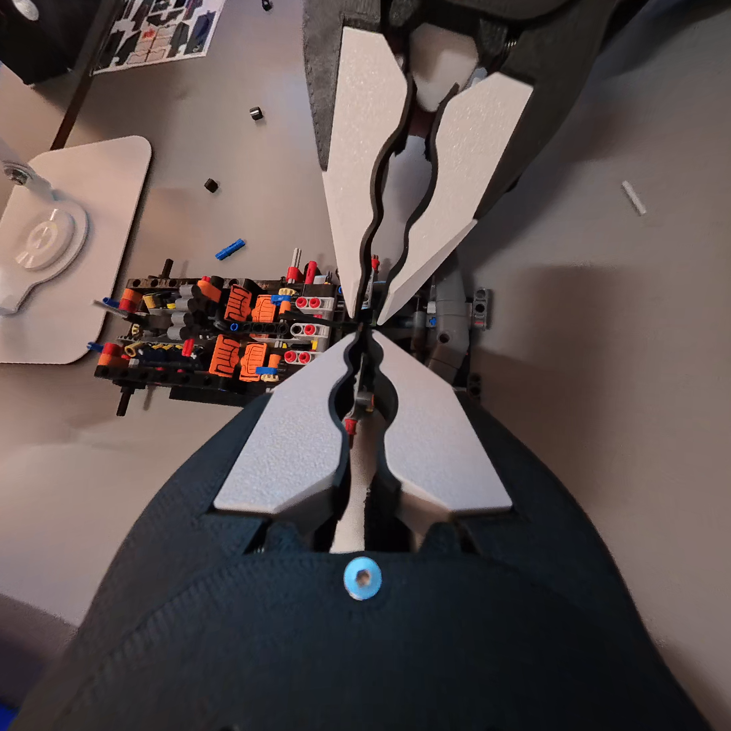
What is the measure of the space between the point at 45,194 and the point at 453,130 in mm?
399

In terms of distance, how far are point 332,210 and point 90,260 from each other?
0.876ft

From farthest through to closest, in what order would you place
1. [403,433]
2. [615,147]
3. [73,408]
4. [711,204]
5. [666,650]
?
[73,408]
[615,147]
[711,204]
[666,650]
[403,433]

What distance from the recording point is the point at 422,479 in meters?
0.07

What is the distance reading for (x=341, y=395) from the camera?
0.10 metres

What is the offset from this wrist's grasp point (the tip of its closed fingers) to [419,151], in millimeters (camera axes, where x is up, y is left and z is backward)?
(141, -39, -72)

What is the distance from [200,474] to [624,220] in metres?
0.25

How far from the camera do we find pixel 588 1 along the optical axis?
8.7 cm

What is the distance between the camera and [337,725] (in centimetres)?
3.6

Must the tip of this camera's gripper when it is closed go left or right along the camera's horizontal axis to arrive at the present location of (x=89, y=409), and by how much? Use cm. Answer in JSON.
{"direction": "left", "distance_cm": 20.9}

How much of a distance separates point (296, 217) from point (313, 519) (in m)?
0.22

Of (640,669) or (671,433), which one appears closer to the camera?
(640,669)

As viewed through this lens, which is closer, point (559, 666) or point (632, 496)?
point (559, 666)

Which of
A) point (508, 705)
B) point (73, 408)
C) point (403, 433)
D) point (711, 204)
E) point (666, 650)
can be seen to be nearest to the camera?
point (508, 705)

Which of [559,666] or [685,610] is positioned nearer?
[559,666]

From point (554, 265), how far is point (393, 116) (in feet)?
0.43

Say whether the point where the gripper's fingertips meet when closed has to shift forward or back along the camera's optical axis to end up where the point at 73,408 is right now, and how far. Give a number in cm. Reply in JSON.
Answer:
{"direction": "forward", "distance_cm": 8.4}

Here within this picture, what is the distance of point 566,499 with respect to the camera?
65mm

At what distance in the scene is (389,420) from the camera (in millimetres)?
102

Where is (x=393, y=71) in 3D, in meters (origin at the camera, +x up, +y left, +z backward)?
(0.097, -0.009, -0.102)

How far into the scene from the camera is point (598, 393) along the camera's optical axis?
162 millimetres

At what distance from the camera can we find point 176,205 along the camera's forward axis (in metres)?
0.27

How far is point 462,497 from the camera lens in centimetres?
6.5

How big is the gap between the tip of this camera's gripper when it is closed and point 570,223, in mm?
148

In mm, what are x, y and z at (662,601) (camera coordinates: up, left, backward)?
(-105, -132, -136)

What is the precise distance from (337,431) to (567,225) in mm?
196

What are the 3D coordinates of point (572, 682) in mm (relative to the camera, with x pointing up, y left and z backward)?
(-41, -27, -39)
